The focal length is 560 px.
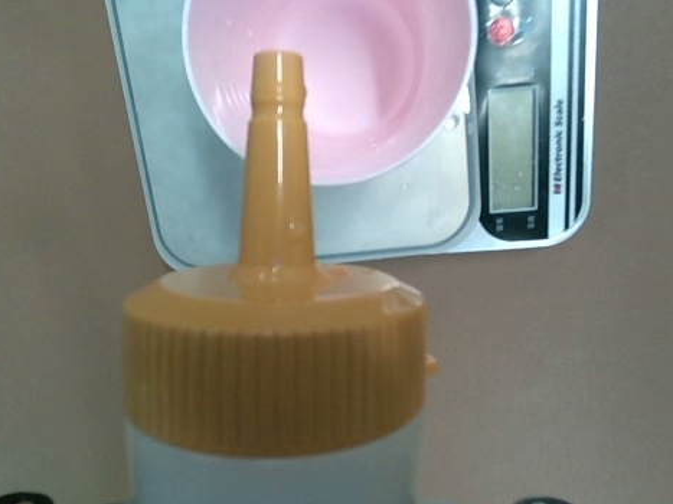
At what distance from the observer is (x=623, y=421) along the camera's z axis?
30.0cm

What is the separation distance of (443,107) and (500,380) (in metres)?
0.191

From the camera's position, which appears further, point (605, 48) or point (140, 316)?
point (605, 48)

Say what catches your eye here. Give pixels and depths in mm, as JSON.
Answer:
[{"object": "sauce bottle", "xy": [274, 481], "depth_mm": 72}]

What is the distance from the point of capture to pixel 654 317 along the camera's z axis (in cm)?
28.5

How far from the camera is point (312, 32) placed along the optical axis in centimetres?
22.1

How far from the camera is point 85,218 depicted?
287 millimetres

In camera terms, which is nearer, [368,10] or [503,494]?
[368,10]

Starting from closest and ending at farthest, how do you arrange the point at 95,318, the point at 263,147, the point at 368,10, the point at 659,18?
the point at 263,147, the point at 368,10, the point at 659,18, the point at 95,318

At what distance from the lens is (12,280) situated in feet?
0.980

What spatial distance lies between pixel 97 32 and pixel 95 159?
60mm

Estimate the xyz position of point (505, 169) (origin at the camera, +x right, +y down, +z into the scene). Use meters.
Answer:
(0.075, -0.037, 0.250)

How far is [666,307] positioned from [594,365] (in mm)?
46

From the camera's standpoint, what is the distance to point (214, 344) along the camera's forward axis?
70mm

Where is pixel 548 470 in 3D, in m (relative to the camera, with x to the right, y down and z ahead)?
(0.119, 0.123, 0.310)

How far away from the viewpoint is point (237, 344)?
7.1 centimetres

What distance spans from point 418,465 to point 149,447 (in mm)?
259

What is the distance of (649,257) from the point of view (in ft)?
0.908
